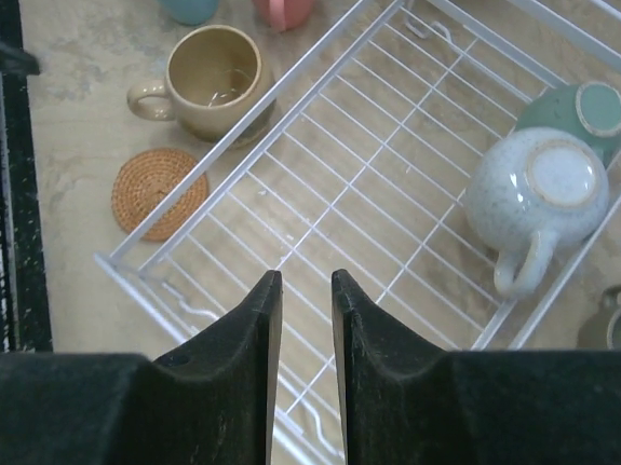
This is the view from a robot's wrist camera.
[INFO] pixel (250, 275) distance from lens: 41.0 centimeters
[INFO] range to pixel (390, 112): 45.4 centimeters
[INFO] depth reading for pixel (453, 340): 39.3 centimeters
[INFO] pixel (599, 337) z distance from camera: 35.7 centimeters
[INFO] pixel (563, 197) or pixel (439, 48) farther away: pixel (439, 48)
